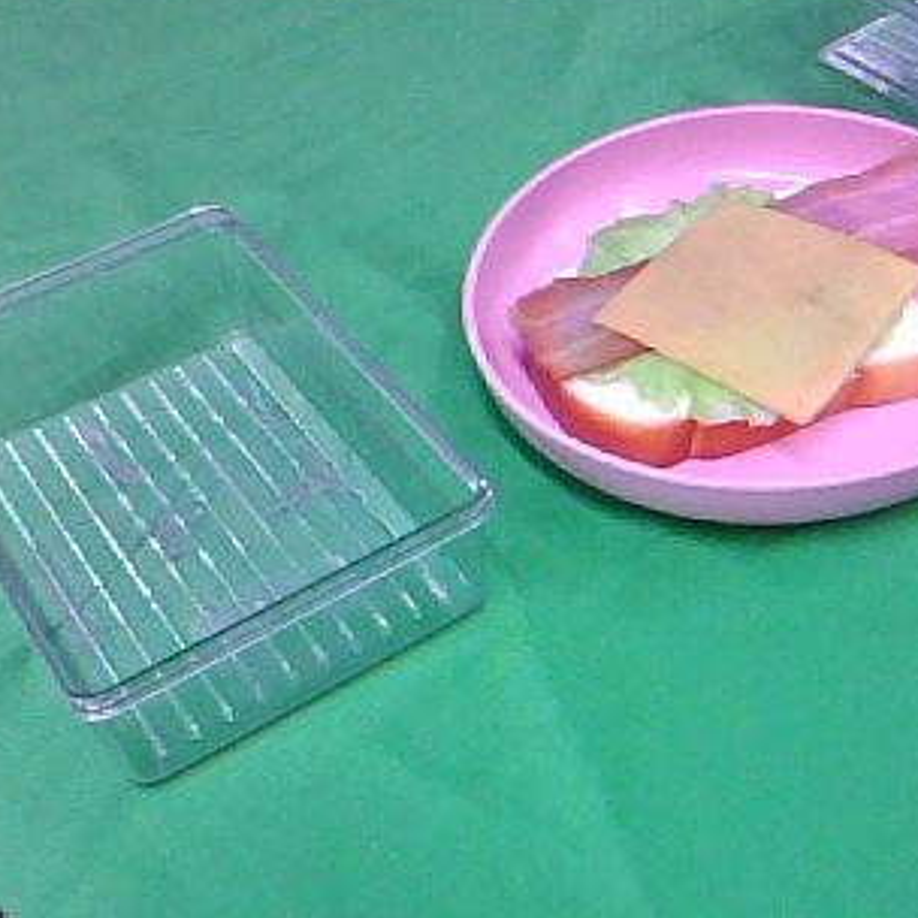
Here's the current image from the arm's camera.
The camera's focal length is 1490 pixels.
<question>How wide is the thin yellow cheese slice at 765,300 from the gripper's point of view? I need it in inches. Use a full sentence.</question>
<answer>The span of the thin yellow cheese slice at 765,300 from edge to edge is 3.1 inches.</answer>
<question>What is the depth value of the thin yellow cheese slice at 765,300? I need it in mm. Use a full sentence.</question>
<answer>The thin yellow cheese slice at 765,300 appears at a camera distance of 512 millimeters.</answer>
